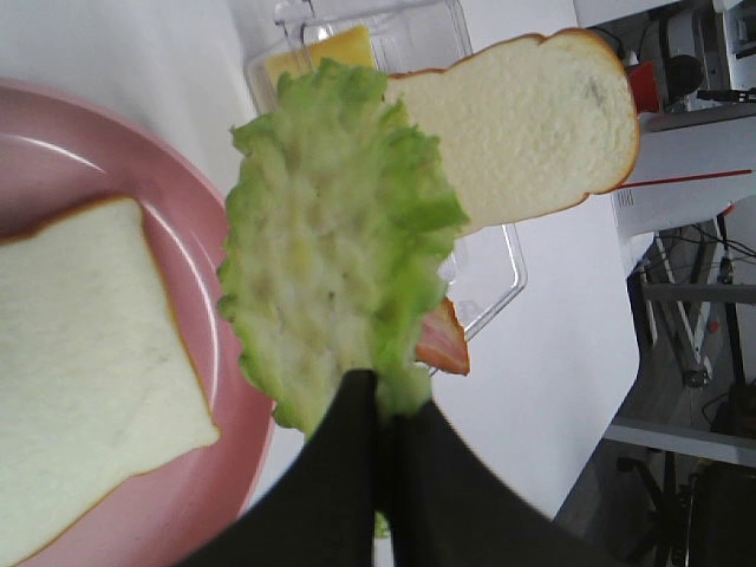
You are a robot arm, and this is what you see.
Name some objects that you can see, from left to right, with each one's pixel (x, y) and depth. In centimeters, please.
1. pink plate: [58, 152]; 21.2 cm
2. white bread slice: [100, 388]; 20.6 cm
3. yellow cheese slice: [352, 45]; 23.4 cm
4. bacon slice: [443, 346]; 26.1 cm
5. clear plastic container: [484, 272]; 38.3 cm
6. white bread slice: [528, 126]; 32.8 cm

